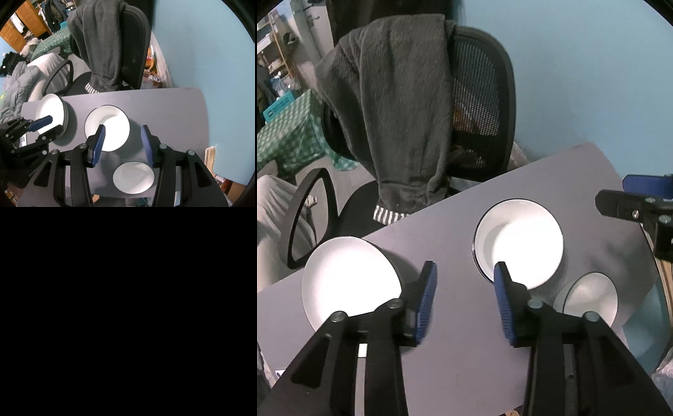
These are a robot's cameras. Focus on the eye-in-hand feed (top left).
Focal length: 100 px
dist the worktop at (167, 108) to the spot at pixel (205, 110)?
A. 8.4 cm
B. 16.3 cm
B
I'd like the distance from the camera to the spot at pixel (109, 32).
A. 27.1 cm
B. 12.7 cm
A
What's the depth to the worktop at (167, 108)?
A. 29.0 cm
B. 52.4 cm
A
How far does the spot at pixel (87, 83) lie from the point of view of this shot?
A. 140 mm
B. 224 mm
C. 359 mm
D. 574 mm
D
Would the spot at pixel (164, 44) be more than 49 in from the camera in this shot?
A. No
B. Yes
A
